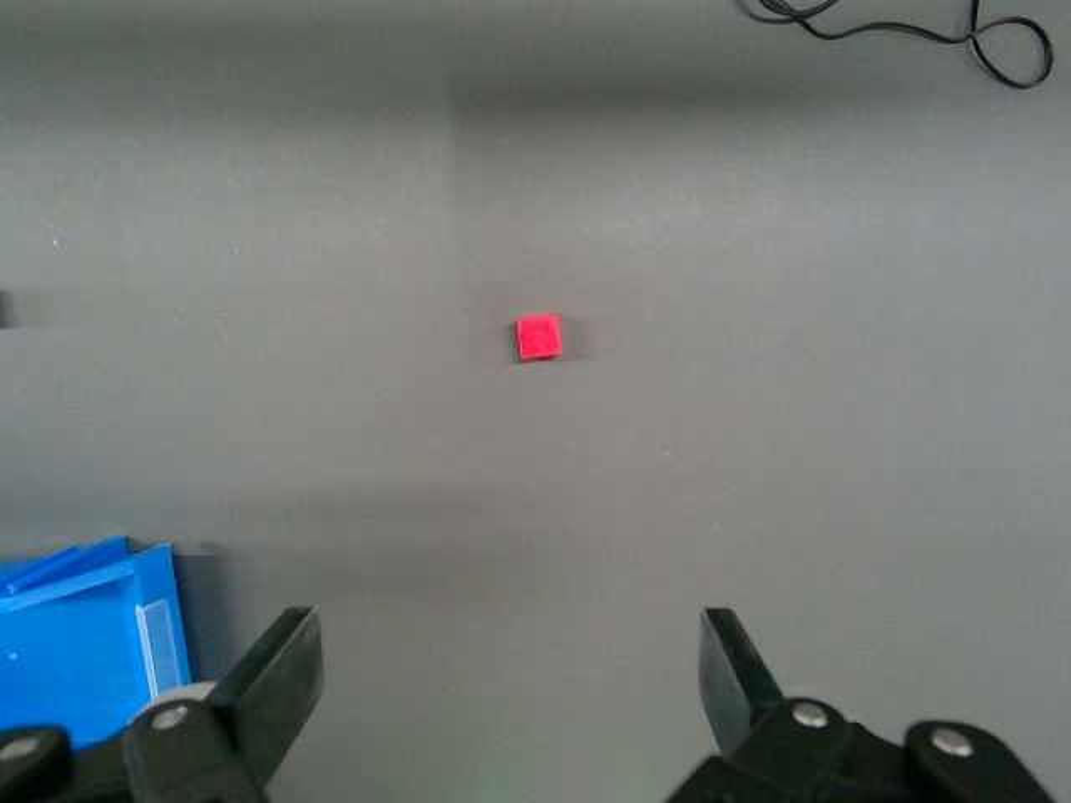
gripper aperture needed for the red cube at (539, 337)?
approx. 3.9 centimetres
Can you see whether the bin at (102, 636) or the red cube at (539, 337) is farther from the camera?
the bin
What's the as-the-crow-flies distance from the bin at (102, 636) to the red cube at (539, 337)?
approx. 55.8 centimetres
